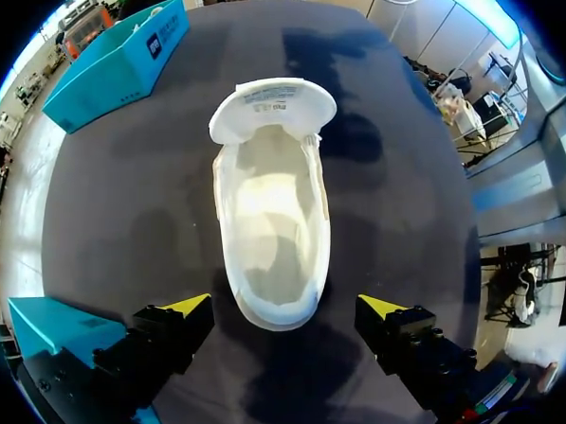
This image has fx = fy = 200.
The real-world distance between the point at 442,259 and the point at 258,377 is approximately thirty-three centimetres.
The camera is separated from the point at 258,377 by nineteen centimetres.
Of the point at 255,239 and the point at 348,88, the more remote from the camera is the point at 348,88.
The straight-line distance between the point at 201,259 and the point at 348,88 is thirty-seven centimetres.
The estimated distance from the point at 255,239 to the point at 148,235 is fifteen centimetres.
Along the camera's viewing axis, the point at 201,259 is twenty-two centimetres out.
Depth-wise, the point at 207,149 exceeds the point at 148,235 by three centimetres.
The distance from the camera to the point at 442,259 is twenty-four centimetres.
